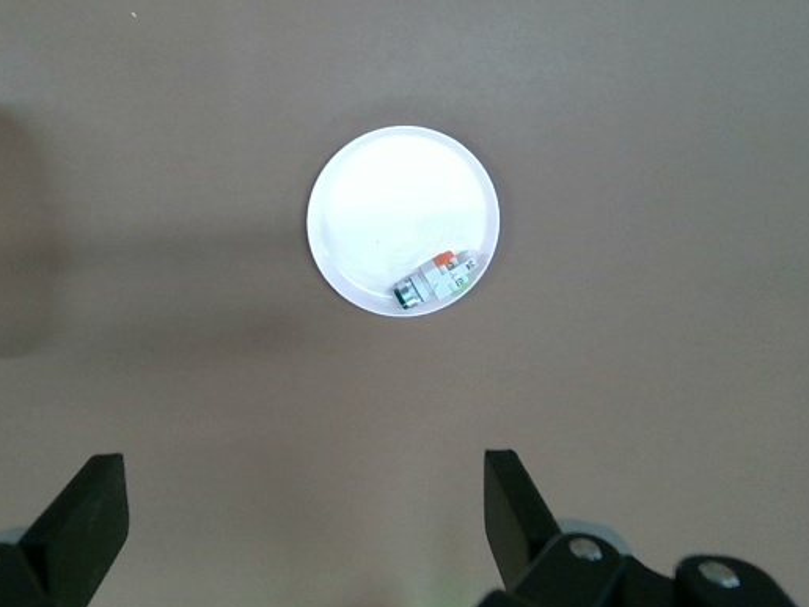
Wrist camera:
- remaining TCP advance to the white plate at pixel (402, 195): 43.8 centimetres
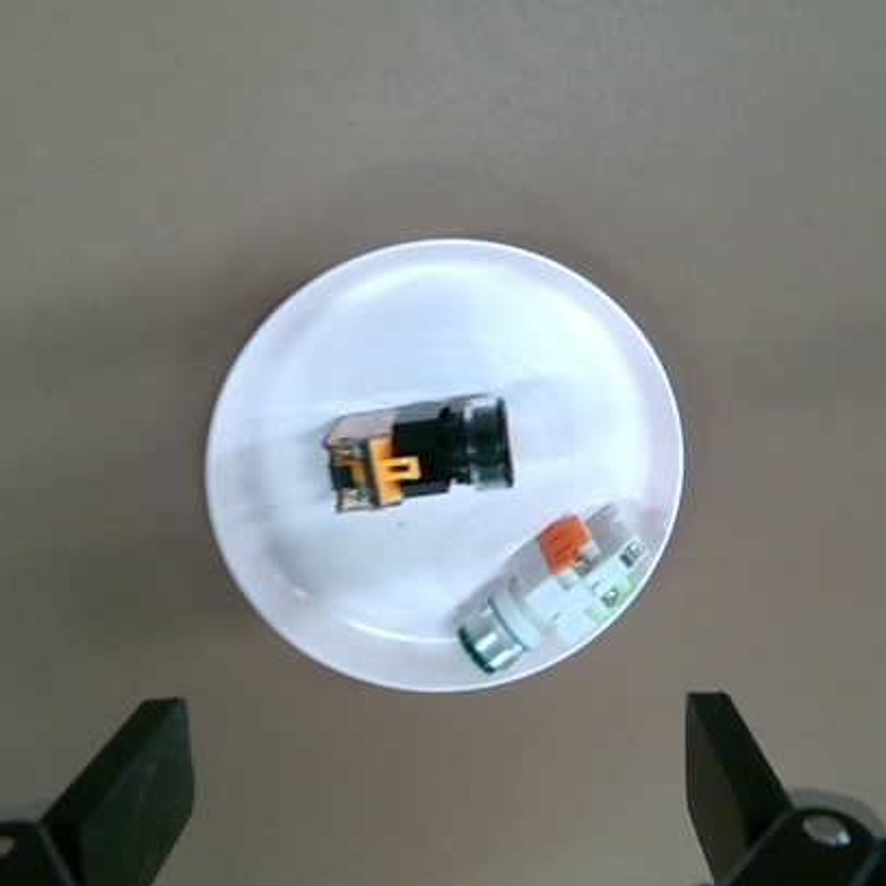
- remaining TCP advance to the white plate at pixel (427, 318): 17.1 centimetres
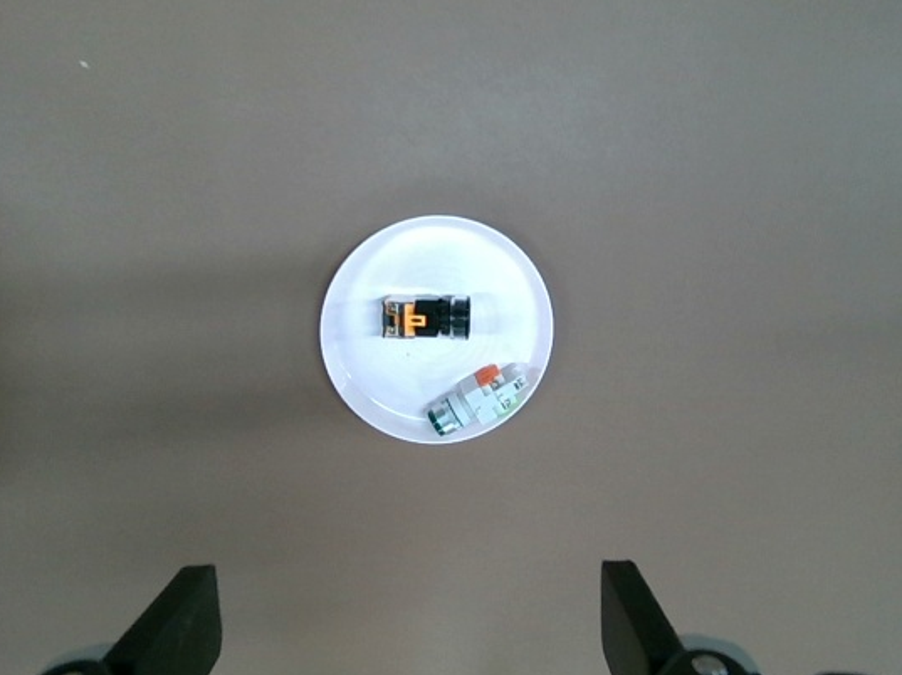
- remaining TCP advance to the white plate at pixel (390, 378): 37.1 centimetres
